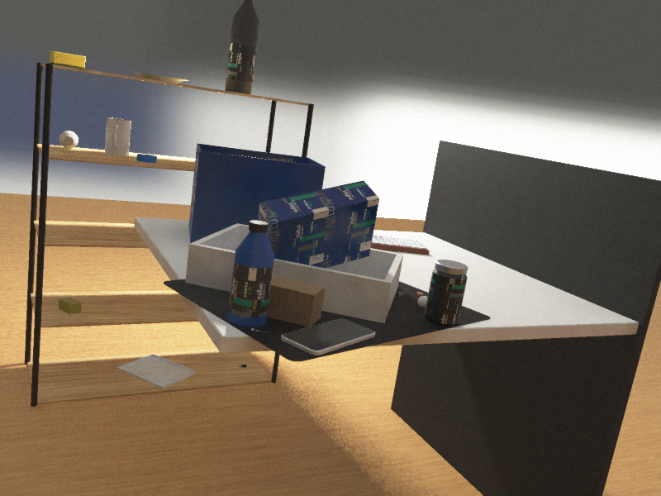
- How far away does the box @ <322, 225> sit from the point where this was shot?
[A] 9.5 inches
[B] 99.1 inches
[C] 45.3 inches
[D] 20.7 inches
- C
- The jar @ <446, 293> closer than the bottle @ <251, 278>?
[A] Yes
[B] No
- B
- Depth estimate for the phone @ <327, 336>, please.
[A] 38.2 inches
[B] 25.1 inches
- A
- Estimate how far from the lens the spot at <277, 223> is.
[A] 11.9 inches
[B] 6.3 inches
[C] 22.7 inches
[D] 43.1 inches
- D
